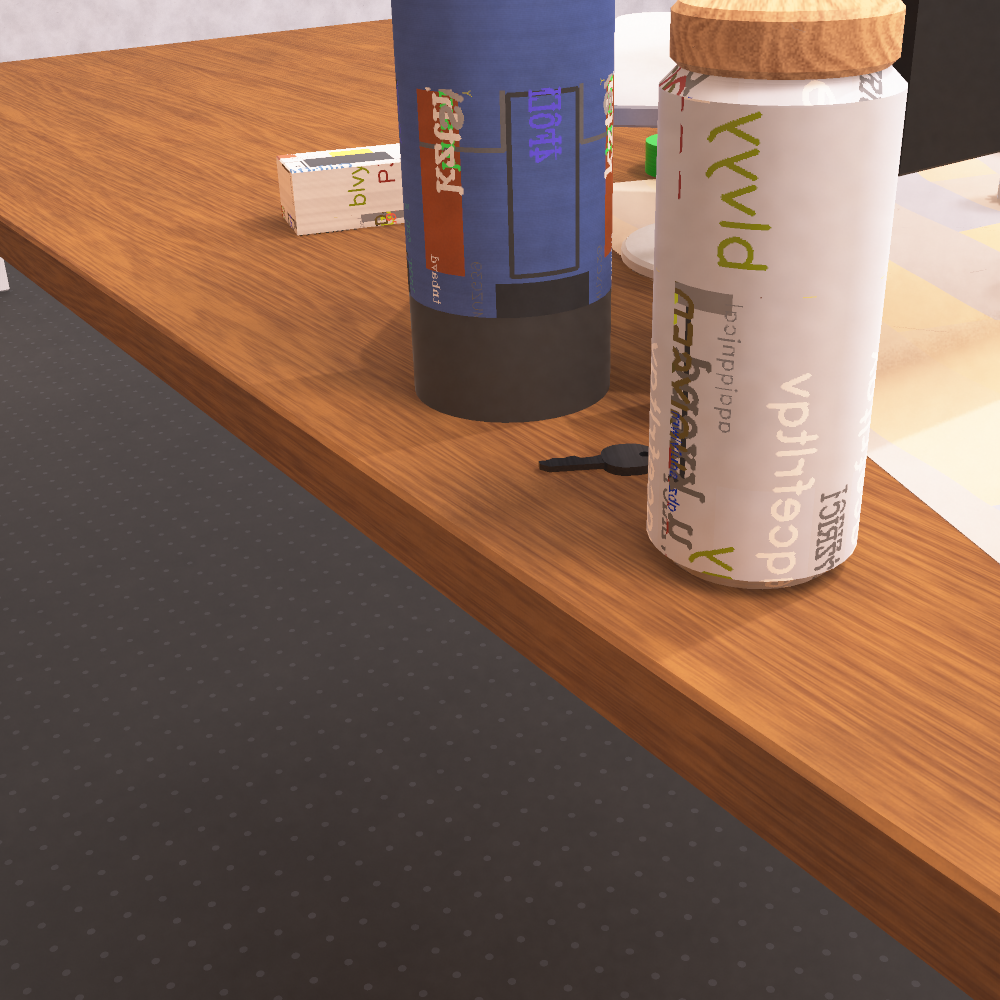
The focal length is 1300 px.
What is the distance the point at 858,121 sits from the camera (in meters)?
0.30

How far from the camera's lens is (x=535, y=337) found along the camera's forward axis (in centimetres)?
46.0

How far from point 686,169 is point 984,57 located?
0.14 meters

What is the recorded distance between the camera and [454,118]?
428 millimetres

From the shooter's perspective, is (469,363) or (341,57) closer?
(469,363)

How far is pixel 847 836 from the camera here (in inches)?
11.39

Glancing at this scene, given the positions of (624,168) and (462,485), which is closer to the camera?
(462,485)

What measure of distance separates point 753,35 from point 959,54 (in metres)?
0.12

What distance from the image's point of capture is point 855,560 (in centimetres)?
37.8

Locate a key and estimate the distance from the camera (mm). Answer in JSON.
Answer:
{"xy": [607, 461], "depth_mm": 435}

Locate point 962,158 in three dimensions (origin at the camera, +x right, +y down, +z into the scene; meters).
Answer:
(0.144, -0.106, 0.404)

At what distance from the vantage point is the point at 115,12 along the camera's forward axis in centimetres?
316.7

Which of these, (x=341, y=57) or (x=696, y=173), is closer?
(x=696, y=173)

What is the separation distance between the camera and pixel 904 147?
0.39 m

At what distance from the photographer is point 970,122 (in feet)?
1.31

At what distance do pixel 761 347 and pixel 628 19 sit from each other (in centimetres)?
44.1

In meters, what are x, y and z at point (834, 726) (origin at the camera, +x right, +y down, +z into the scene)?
(0.079, 0.054, 0.309)

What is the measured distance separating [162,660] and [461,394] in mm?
1045
